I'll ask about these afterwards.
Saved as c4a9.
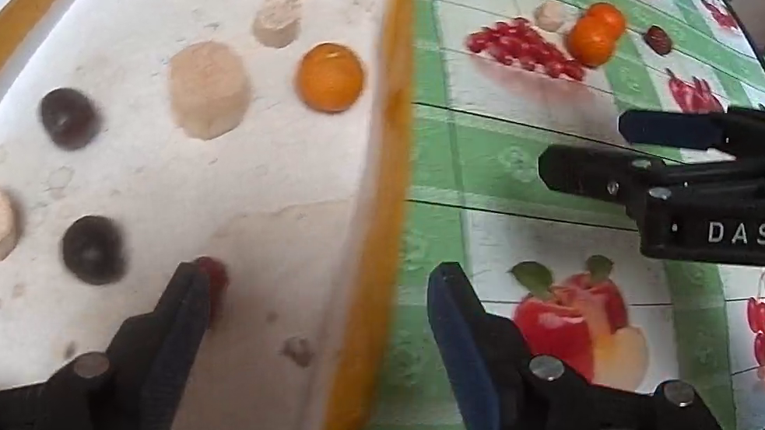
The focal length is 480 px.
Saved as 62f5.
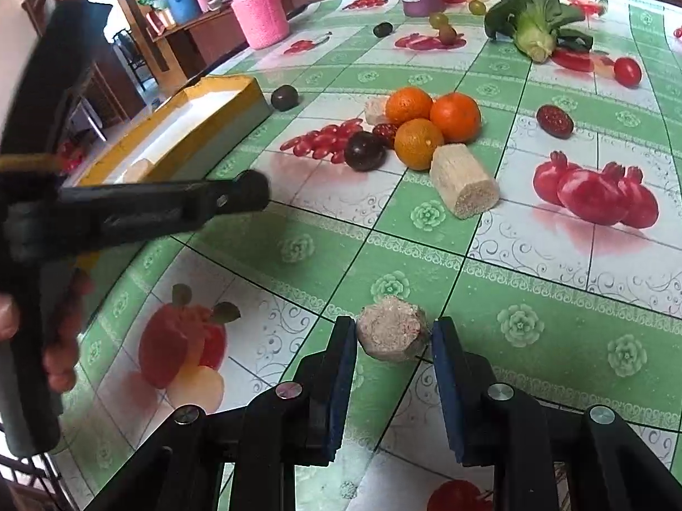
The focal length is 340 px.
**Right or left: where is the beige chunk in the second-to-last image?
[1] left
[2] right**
[1] left

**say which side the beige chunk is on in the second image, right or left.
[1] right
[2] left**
[1] right

